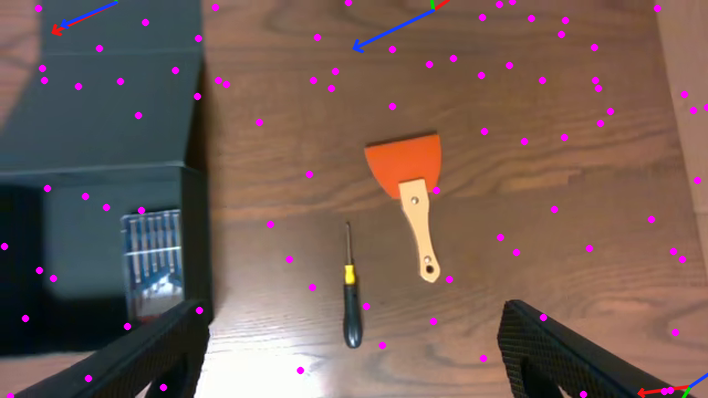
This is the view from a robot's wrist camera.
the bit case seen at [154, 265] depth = 16.9 inches
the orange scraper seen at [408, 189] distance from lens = 17.8 inches
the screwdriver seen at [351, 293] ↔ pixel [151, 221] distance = 10.2 inches
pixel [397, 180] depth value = 17.9 inches
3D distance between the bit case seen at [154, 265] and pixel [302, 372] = 8.8 inches
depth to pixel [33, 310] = 16.0 inches
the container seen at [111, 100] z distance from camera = 16.6 inches
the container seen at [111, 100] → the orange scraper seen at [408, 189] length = 14.7 inches
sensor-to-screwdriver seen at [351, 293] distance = 17.5 inches
